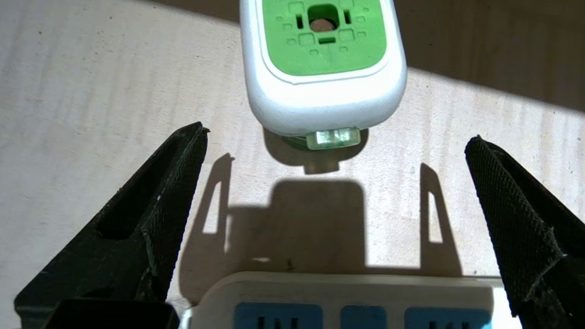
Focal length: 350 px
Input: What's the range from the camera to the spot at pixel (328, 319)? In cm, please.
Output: 13.9 cm.
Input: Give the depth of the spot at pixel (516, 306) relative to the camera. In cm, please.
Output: 9.0 cm.
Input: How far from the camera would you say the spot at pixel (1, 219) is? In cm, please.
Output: 18.8 cm.
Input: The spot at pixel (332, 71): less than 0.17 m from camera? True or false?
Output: True.
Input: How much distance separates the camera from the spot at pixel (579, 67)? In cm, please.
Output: 18.4 cm.
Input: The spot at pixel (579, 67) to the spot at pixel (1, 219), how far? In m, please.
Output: 0.319 m.
